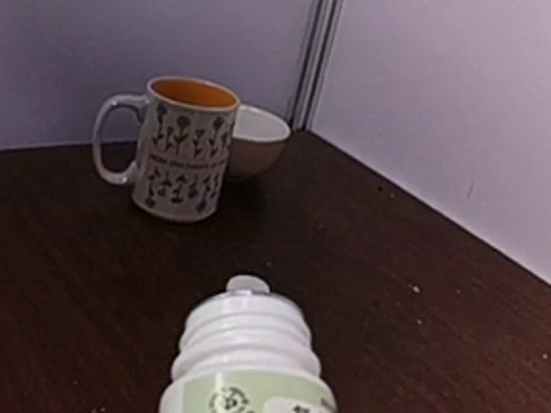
(1) Tell me the distance between the camera and pixel (213, 20). (in cm)
Solution: 82.7
(2) Give me the range from the camera to pixel (532, 176). (in cm)
Solution: 71.3
(3) Need the closer of pixel (450, 35) and pixel (67, 394) to the camera.
Solution: pixel (67, 394)
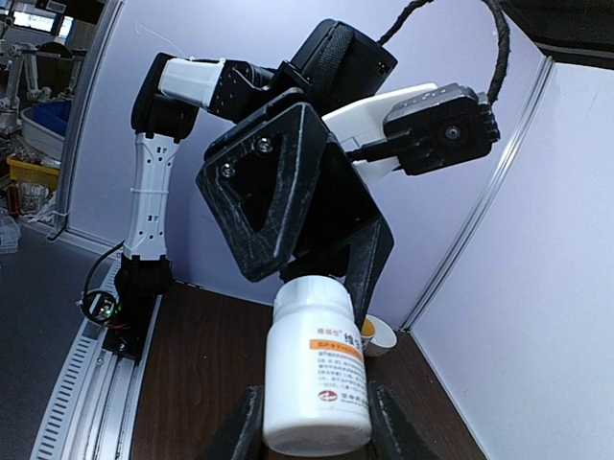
(4) Tell me the distance between the camera and pixel (433, 408). (in cm)
Solution: 64.4
(5) Give me the range from the camera to pixel (513, 132). (in cm)
Solution: 77.8
(6) Need the closer of pixel (380, 437) and pixel (289, 172) to the camera.
Solution: pixel (380, 437)
